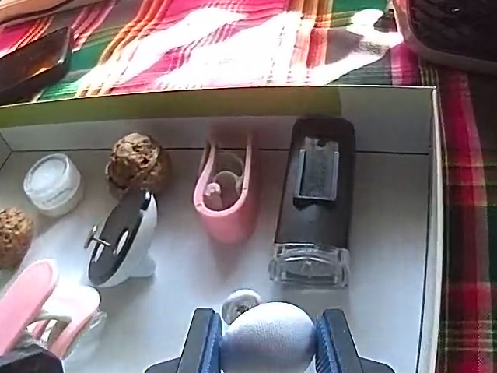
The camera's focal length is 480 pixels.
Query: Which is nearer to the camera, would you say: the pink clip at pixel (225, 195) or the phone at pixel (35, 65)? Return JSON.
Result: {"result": "pink clip"}
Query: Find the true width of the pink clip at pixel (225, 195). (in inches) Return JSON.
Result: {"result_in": 0.9}
